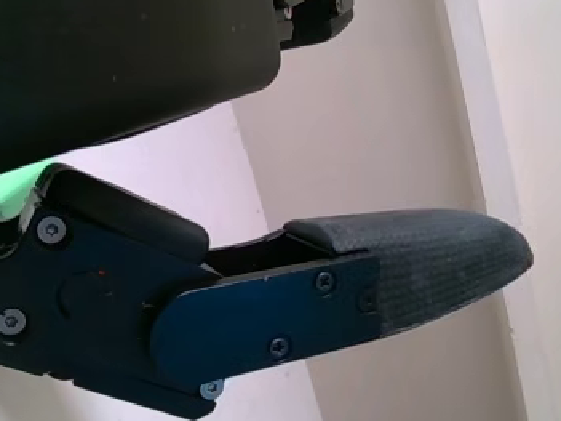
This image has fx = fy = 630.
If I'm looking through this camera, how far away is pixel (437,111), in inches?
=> 23.2 inches
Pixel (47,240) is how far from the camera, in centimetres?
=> 7.7 centimetres
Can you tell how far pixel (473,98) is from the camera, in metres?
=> 0.559 metres
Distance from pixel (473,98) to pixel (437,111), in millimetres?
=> 39 millimetres
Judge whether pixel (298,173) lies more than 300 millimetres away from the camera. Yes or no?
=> Yes
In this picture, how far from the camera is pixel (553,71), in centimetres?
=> 58.9 centimetres
